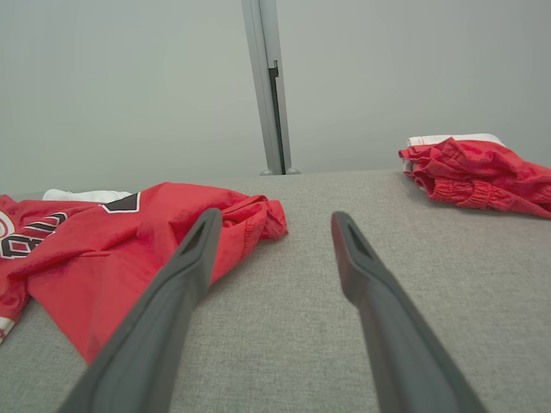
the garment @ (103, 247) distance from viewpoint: 26.6 centimetres
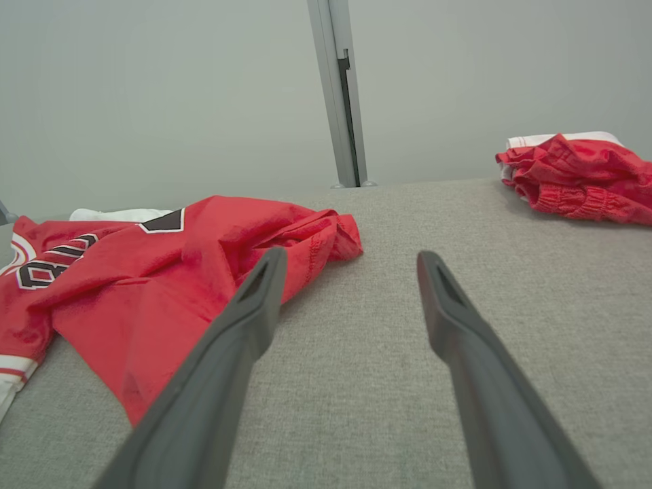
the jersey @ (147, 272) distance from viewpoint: 28.0 centimetres
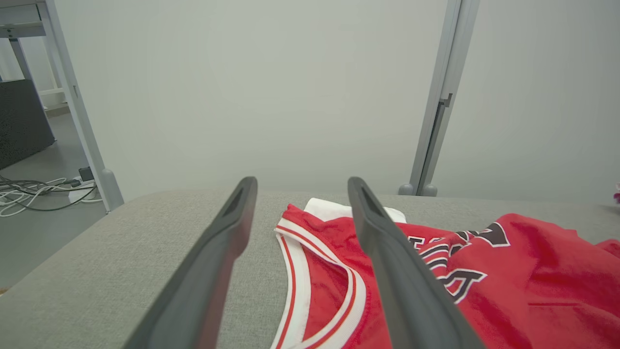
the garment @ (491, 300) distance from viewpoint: 18.1 centimetres
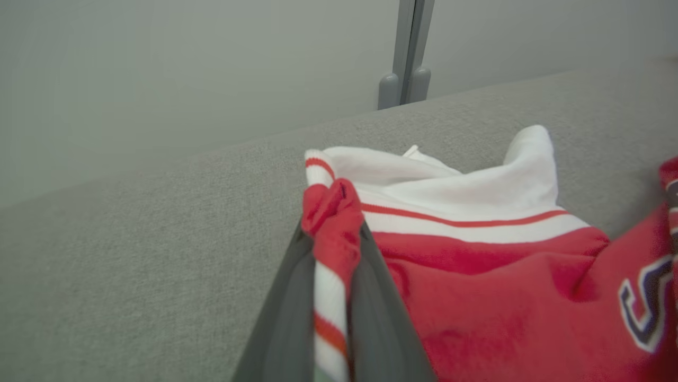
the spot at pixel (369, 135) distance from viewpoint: 22.7 centimetres
